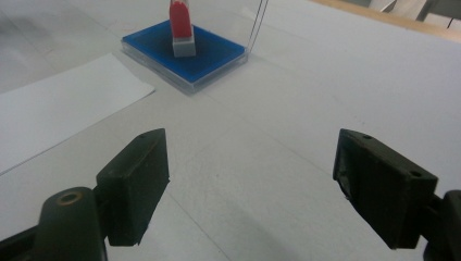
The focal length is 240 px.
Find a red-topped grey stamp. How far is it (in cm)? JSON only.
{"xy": [182, 28], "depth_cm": 24.5}
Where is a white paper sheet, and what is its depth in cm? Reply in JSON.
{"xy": [59, 102], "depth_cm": 23.3}
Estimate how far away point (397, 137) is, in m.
0.203
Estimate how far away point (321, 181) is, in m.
0.174
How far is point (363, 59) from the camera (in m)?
0.286
